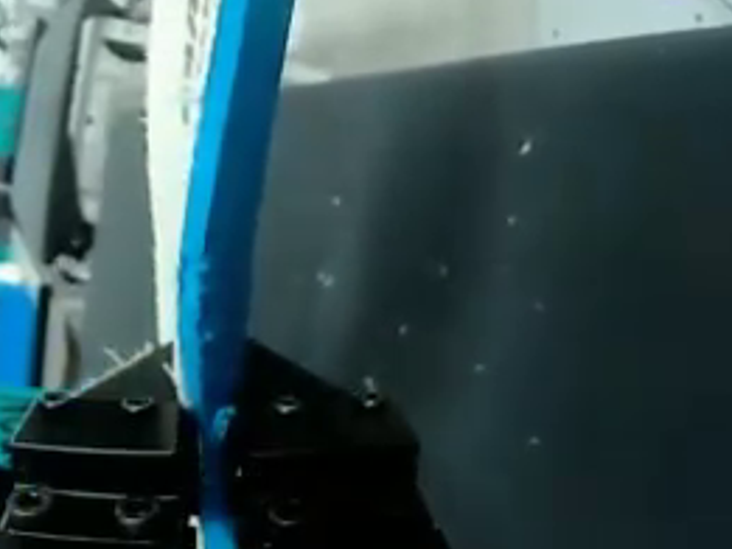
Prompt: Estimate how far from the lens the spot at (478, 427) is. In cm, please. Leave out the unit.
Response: 23.8

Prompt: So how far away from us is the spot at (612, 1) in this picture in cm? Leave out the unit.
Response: 84.6

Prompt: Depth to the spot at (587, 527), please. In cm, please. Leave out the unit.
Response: 19.2

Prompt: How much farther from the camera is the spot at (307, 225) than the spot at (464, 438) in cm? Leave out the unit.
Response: 10.3

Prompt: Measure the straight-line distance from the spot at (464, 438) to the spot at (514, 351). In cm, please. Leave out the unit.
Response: 4.4

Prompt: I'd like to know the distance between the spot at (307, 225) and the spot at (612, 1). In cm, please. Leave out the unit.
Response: 78.1

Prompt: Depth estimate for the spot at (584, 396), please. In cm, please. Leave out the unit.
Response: 20.1

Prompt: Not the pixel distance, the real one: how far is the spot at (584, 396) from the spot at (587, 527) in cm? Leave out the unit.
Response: 4.9

